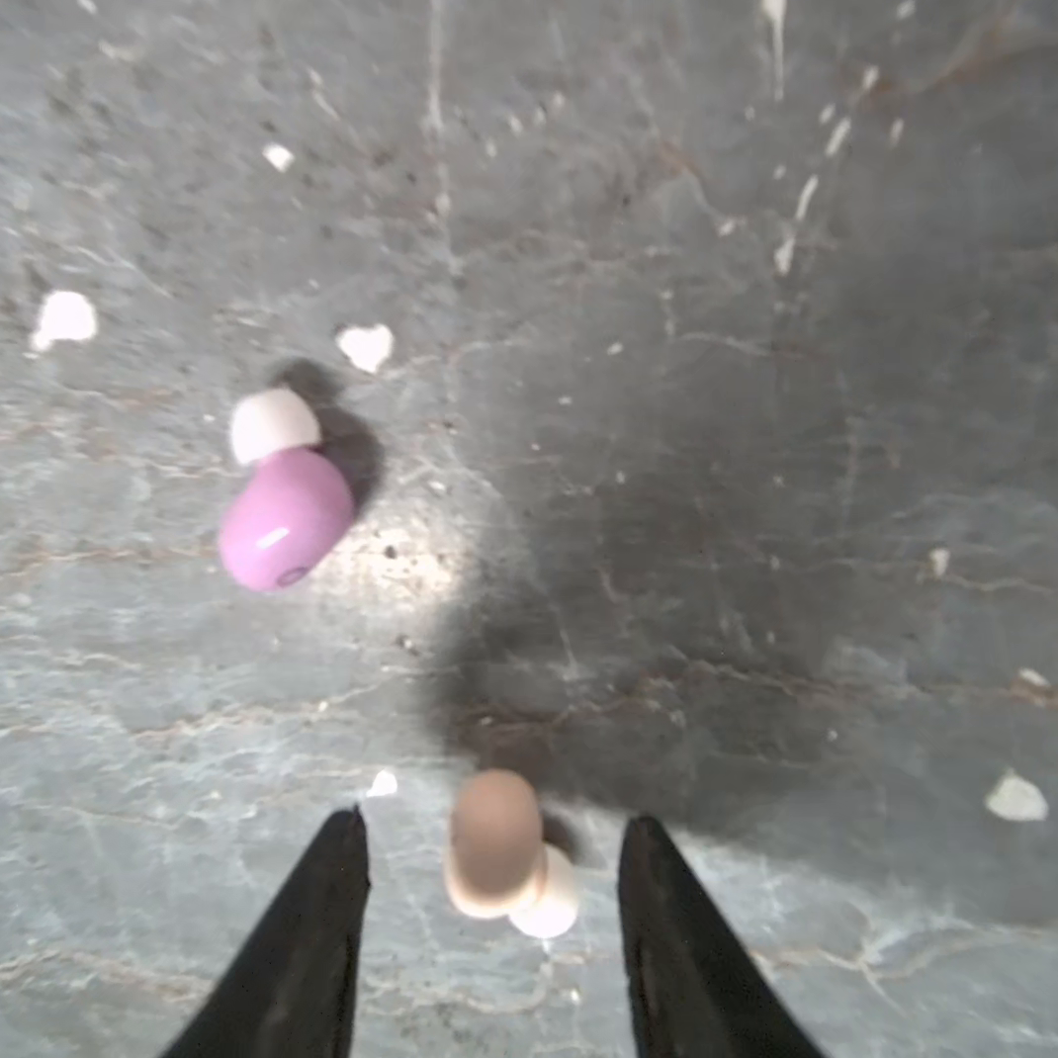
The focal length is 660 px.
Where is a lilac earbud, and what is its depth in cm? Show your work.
Position in the image: (289, 521)
Endpoints: (247, 487), (352, 498)
Apparent size = √((352 − 247)² + (498 − 487)²) = 106 px
True size ≈ 1.4 cm
Depth = focal length × true size / apparent size = 660 × 1.4 / 106 = 8.7 cm
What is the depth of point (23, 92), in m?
0.097
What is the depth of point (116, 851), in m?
0.134
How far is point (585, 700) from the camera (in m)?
0.105
